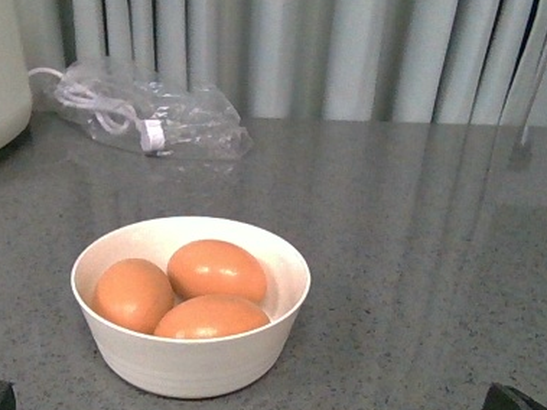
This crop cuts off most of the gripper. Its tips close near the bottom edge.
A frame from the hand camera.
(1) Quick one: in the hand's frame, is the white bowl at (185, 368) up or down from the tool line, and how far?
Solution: It's 3.8 inches down in the gripper's frame.
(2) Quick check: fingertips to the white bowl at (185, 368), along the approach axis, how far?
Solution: It's 4.9 inches.
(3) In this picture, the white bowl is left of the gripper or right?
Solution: Left, that's it.
